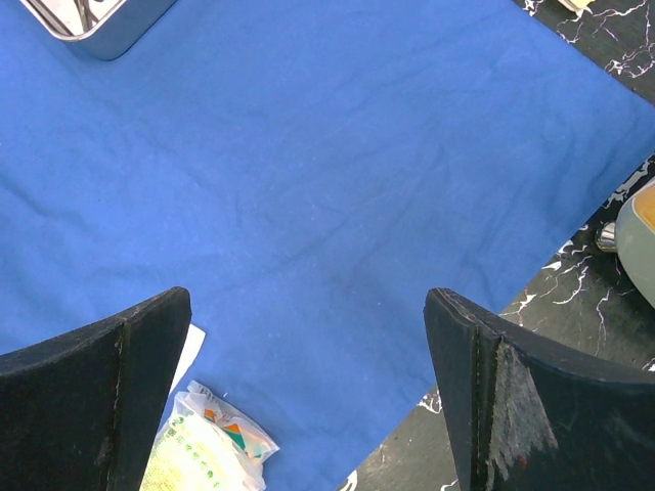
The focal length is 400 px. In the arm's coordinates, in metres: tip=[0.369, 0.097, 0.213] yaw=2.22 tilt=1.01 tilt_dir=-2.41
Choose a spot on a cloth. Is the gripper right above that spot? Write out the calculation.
Cloth: at (312, 163)
Going straight down, the gripper lands at: (342, 298)
Offset right in the image ≈ -0.024 m
Offset up in the image ≈ 0.115 m
Image right, in the arm's axes = (cos(yaw), sin(yaw)) = (cos(2.22), sin(2.22)) = (-0.605, 0.797)
Image up, in the arm's axes = (-sin(yaw), cos(yaw)) = (-0.797, -0.605)
Move = offset right × image right + offset up × image up = -0.024 × (-0.605, 0.797) + 0.115 × (-0.797, -0.605) = (-0.077, -0.089) m
Target = tip + move = (0.369, 0.097) + (-0.077, -0.089) = (0.292, 0.008) m
Distance to move = √((-0.077)² + (-0.089)²) = 0.118 m
Lined up (within 0.02 m)? 0.118 ≥ 0.02, so no
